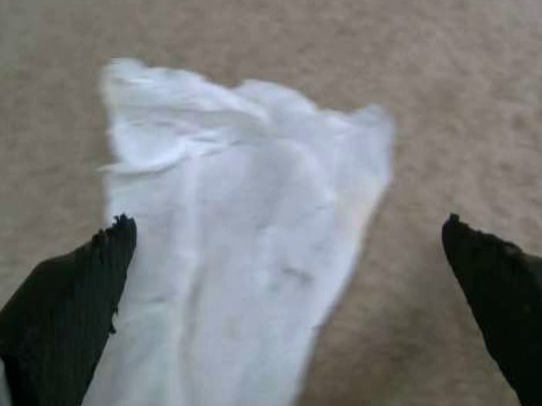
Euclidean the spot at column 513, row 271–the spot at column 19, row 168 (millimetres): 166
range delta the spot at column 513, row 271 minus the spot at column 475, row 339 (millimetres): -25
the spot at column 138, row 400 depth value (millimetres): 105
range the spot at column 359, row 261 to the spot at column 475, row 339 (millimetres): 39
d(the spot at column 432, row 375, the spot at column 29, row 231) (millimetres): 141
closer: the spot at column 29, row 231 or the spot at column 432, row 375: spot at column 432, row 375
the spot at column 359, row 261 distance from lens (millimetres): 126
